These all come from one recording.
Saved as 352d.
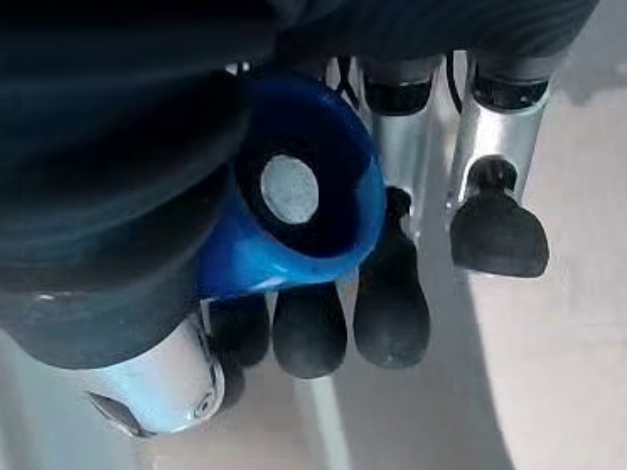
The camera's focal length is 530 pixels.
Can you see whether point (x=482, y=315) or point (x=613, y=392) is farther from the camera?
point (x=482, y=315)
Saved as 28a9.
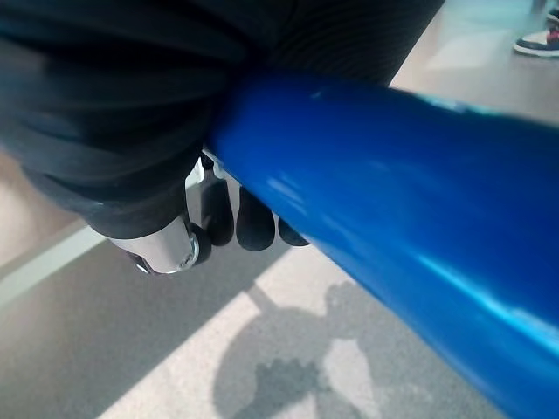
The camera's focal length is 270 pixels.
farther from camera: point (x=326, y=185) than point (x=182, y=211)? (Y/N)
N
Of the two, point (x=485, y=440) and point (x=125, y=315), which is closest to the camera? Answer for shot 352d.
point (x=125, y=315)
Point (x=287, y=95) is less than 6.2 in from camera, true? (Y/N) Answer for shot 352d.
Y
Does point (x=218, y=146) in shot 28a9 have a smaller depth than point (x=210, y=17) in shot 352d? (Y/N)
N
